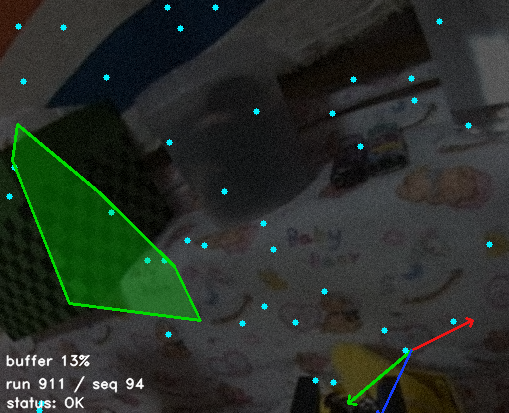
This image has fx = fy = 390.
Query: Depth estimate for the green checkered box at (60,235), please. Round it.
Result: Estimated at 25 centimetres.
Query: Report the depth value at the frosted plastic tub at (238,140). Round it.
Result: 23 centimetres, roughly.
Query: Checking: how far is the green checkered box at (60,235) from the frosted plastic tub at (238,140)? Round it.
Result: 14 centimetres
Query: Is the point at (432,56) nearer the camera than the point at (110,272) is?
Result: yep
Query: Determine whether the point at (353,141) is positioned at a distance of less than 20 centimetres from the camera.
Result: nope
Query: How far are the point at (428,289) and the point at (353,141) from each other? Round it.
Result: Approximately 12 centimetres.
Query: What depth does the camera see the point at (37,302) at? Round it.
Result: Depth: 28 centimetres.
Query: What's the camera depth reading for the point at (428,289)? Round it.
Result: It's 19 centimetres away.
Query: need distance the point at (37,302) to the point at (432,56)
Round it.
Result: Approximately 33 centimetres.
